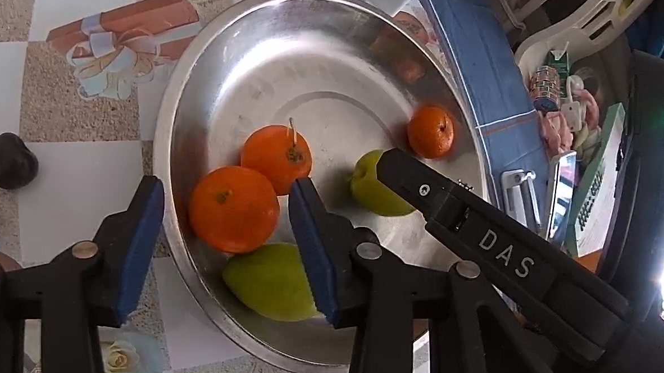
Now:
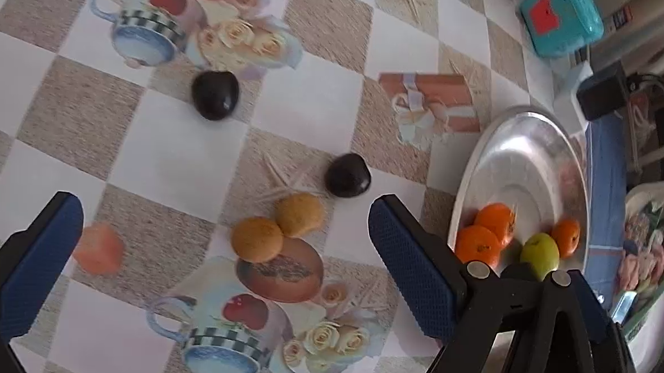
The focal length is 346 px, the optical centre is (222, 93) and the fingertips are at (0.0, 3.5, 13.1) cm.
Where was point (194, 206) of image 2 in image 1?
out of view
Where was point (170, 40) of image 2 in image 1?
out of view
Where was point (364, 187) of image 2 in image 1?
[31, 169]
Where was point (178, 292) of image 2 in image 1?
out of view
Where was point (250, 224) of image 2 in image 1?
out of view
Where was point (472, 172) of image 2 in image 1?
[187, 100]
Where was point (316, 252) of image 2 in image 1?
[12, 259]
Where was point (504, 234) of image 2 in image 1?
[281, 166]
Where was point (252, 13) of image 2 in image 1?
out of view
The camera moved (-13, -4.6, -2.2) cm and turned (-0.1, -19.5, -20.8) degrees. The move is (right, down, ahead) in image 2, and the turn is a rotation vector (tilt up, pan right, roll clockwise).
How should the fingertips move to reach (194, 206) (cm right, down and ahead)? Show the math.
Match in image 1: out of view, so can't triangulate
Depth ~ 18.6 cm
Right of the camera ~ -1.6 cm
Down from the camera ~ 6.3 cm
Offset = (right, down, depth) - fingertips = (-1.6, 6.3, 18.6) - (0.0, 3.5, 13.1) = (-1.6, 2.8, 5.5) cm
Would the fingertips close on that exact spot? no
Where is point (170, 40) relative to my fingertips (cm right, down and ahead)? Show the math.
Match in image 1: out of view, so can't triangulate
Depth ~ 21.9 cm
Right of the camera = (x - centre x) * depth / focal length = (170 - 222) * 21.9 / 346 = -3.3 cm
Down from the camera = (y - centre y) * depth / focal length = (40 - 93) * 21.9 / 346 = -3.4 cm
Offset = (right, down, depth) - fingertips = (-3.3, -3.4, 21.9) - (0.0, 3.5, 13.1) = (-3.3, -6.9, 8.8) cm
Would the fingertips close on that exact spot? no
